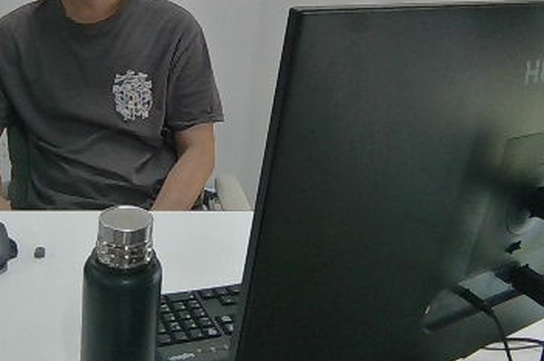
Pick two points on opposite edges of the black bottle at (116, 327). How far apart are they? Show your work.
Actual size ≈ 6.4 cm
Opposite edges: (82, 326), (155, 330)
Size in the image = sqrt((155 - 82)^2 + (330 - 326)^2) = 73 px
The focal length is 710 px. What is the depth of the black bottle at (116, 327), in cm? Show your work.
Depth = focal length * actual size / size in the image = 710 * 6.4 / 73 = 62.2 cm
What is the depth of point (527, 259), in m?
0.62
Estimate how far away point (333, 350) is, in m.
0.52
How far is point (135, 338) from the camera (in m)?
0.63
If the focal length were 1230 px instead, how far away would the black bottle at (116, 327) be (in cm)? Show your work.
Depth = focal length * actual size / size in the image = 1230 * 6.4 / 73 = 107.8 cm
